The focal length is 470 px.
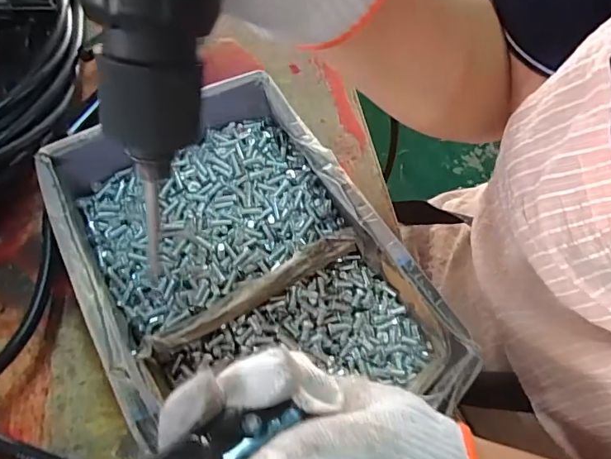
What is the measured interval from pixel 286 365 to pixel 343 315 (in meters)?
0.104

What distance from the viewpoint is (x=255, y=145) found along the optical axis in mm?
357

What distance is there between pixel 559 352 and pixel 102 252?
269 mm

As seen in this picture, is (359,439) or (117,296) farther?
(117,296)

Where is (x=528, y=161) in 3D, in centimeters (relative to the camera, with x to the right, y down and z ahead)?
(9.6, -2.9, 20.2)

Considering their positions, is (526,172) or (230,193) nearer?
(526,172)

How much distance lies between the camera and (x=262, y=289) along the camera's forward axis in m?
0.286

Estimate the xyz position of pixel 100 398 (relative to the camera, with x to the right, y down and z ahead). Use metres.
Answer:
(-0.125, 0.103, 0.290)

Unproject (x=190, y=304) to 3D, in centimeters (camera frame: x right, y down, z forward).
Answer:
(-7.3, 4.7, 30.0)

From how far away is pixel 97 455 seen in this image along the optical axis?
273 millimetres

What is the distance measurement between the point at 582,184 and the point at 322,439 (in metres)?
0.137

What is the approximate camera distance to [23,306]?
0.315 metres

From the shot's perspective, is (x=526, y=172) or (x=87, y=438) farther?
(x=87, y=438)

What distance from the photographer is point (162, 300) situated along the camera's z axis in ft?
0.976

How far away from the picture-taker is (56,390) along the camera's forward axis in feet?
0.949

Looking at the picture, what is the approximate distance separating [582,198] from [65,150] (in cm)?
29.1

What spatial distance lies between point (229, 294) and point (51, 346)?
0.118 meters

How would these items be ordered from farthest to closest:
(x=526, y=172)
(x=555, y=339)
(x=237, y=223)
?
(x=237, y=223)
(x=555, y=339)
(x=526, y=172)

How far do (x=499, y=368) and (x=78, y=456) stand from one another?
264 mm

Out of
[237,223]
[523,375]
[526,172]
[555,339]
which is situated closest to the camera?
[526,172]

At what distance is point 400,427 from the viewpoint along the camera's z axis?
0.621ft

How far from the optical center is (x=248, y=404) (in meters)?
0.198

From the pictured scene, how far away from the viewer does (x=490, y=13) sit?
264 mm
